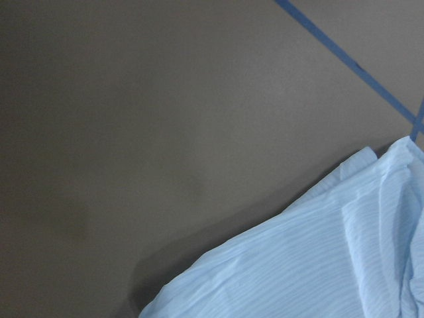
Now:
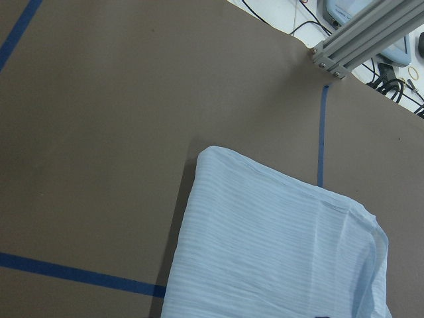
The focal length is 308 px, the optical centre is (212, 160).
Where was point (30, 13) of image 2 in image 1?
out of view
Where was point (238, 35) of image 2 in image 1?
out of view
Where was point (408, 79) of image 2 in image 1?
out of view
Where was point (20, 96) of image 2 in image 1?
out of view
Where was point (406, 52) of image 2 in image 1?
out of view
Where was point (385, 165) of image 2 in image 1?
out of view
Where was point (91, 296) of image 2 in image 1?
out of view
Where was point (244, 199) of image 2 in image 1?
out of view
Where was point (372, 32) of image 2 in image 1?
out of view
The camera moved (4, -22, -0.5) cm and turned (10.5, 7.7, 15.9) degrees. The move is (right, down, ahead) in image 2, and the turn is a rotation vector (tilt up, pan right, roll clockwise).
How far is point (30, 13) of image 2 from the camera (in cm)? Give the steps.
Same point in image 1: out of view, so can't triangulate
Estimated depth ≈ 31.2 cm
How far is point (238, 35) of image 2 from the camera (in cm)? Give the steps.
Same point in image 1: out of view, so can't triangulate
Estimated depth ≈ 44.1 cm
